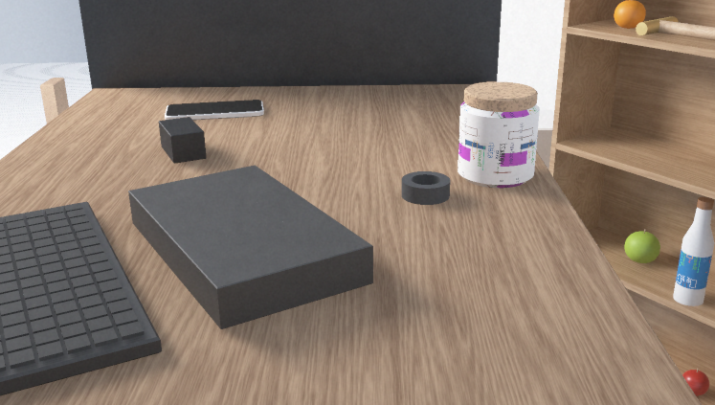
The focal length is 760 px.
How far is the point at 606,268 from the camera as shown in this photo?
2.228ft

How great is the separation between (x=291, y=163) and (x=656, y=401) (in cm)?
55.0

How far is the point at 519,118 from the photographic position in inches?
32.48

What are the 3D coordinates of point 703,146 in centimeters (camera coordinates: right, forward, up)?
(76.9, 172.0, 12.6)

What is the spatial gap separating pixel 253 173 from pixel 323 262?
21.7cm

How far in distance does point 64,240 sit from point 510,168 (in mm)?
469

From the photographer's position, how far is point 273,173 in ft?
2.988

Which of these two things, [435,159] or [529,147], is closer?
[529,147]

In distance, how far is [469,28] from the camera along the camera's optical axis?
4.245 ft

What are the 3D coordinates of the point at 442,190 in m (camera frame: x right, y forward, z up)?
(0.091, 0.816, 0.013)

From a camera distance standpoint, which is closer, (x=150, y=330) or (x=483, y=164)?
(x=150, y=330)

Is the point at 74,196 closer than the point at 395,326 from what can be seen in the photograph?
No

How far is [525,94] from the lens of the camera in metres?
0.836

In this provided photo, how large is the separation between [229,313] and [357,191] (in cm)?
30.0

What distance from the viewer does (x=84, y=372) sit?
21.16 inches

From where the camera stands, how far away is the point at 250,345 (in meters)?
0.570

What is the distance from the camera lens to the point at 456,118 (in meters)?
1.117

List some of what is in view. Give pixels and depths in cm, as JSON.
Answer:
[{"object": "box", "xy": [182, 140], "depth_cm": 94.2}, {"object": "jar", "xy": [498, 134], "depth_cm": 83.0}]
